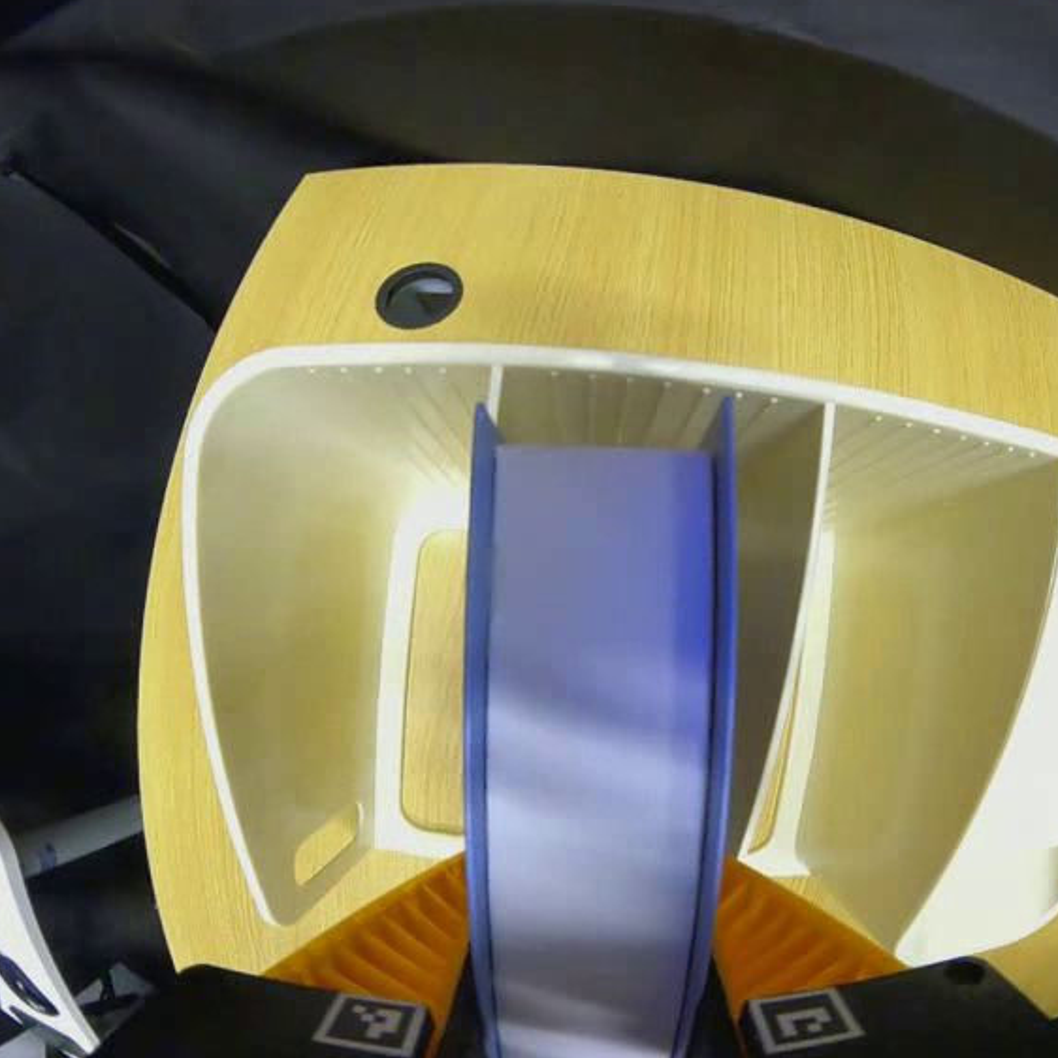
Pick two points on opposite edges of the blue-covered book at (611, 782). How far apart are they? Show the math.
Actual size ≈ 4.5 cm
Endpoints: (465, 782), (729, 782)
Apparent size = 729 - 465 = 264 px
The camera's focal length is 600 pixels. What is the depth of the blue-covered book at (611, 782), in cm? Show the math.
Distance = focal length * actual size / apparent size = 600 * 4.5 / 264 = 10.2 cm
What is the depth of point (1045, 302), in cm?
32.3
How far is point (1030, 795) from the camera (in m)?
0.149
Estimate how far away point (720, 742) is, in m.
0.096
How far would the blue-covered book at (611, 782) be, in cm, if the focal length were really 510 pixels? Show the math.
Distance = focal length * actual size / apparent size = 510 * 4.5 / 264 = 8.7 cm
